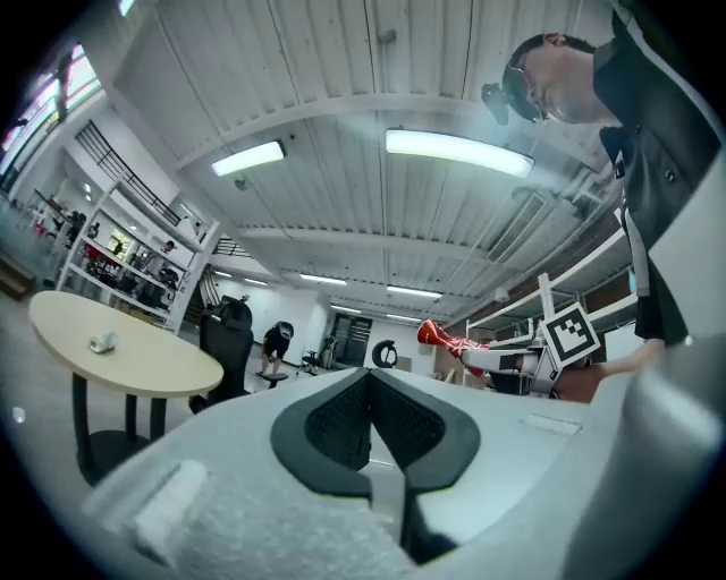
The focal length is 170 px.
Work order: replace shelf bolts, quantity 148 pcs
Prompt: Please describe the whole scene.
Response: A black gripper is at the bottom centre of a wide indoor view, with a round pale table on the left and white shelving behind it. On the right, a person in dark clothing with something strapped to their head leans over near a device with a black-and-white square marker and a red and white item. Another person is bending over in the background under long ceiling lights.

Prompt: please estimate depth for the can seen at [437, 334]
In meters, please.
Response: I'd estimate 0.29 metres.

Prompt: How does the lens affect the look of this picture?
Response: It is a wide fisheye view, with curved lines and dark corners.

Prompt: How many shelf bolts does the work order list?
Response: The work order lists 148 pcs of shelf bolts.

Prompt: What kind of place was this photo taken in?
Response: It looks like a large indoor workshop or lab with a high, ribbed ceiling.

